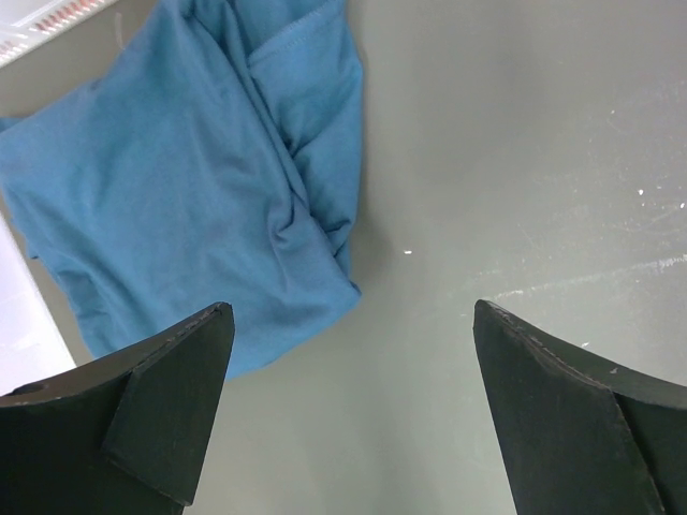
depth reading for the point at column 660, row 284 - 0.231 meters
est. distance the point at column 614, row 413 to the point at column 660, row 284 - 0.209 meters
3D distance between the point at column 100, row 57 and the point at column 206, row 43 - 0.119 meters
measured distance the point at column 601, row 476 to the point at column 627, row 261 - 0.199 meters
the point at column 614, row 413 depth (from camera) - 0.068 meters
